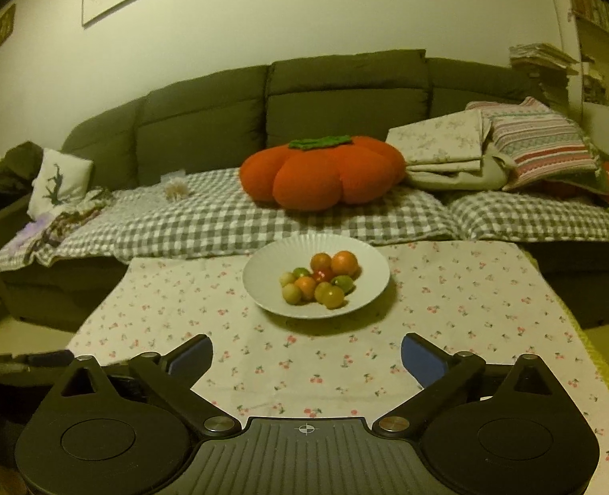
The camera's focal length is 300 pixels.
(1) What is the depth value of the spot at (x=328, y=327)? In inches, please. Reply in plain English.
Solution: 14.3 inches or so.
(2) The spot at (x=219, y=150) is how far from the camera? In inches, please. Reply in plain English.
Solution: About 39.8 inches.
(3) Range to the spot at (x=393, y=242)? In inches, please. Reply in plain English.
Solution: Depth: 20.0 inches.
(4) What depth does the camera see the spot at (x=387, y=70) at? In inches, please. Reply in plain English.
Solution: 34.3 inches or so.
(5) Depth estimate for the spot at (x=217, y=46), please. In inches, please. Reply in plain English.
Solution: Roughly 41.1 inches.
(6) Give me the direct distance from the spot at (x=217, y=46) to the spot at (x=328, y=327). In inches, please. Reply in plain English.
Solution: They're about 49.7 inches apart.
